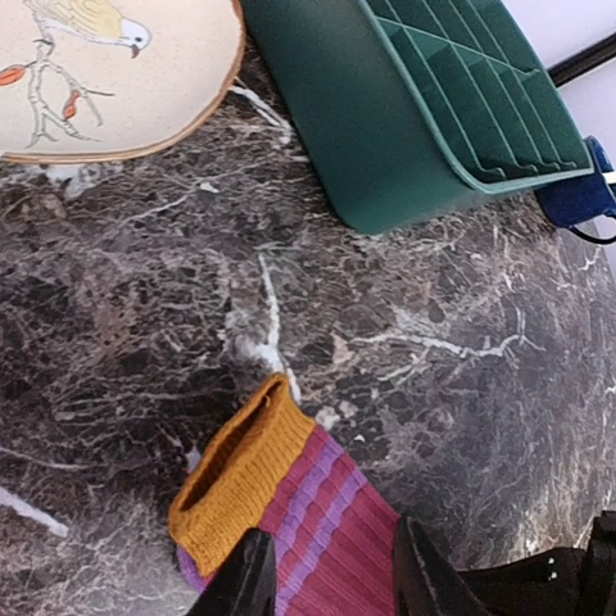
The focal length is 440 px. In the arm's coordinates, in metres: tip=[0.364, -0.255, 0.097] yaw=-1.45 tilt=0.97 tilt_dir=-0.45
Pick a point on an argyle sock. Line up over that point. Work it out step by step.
Argyle sock: pixel (273, 474)
Going straight down, the gripper lands at: (213, 511)
Offset right in the picture ≈ 0.028 m
Offset up in the picture ≈ 0.014 m
Picture right, in the arm's axes = (cos(yaw), sin(yaw)) = (cos(-1.45), sin(-1.45)) = (0.121, -0.993)
Picture up, in the arm's axes = (-sin(yaw), cos(yaw)) = (0.993, 0.121)
Move = offset right × picture right + offset up × picture up = 0.028 × (0.121, -0.993) + 0.014 × (0.993, 0.121) = (0.017, -0.026) m
New position = tip + move = (0.364, -0.255) + (0.017, -0.026) = (0.381, -0.281) m
Length of the move = √(0.017² + (-0.026)²) = 0.031 m
Lined up already (within 0.02 m)? 0.031 ≥ 0.02, so no
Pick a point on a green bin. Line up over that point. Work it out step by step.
Green bin: pixel (490, 134)
Going straight down, the gripper lands at: (213, 511)
Offset right in the picture ≈ 0.152 m
Offset up in the picture ≈ 0.215 m
Picture right, in the arm's axes = (cos(yaw), sin(yaw)) = (cos(-1.45), sin(-1.45)) = (0.121, -0.993)
Picture up, in the arm's axes = (-sin(yaw), cos(yaw)) = (0.993, 0.121)
Move = offset right × picture right + offset up × picture up = 0.152 × (0.121, -0.993) + 0.215 × (0.993, 0.121) = (0.232, -0.125) m
New position = tip + move = (0.364, -0.255) + (0.232, -0.125) = (0.596, -0.380) m
Length of the move = √(0.232² + (-0.125)²) = 0.264 m
Lined up already (within 0.02 m)? 0.264 ≥ 0.02, so no
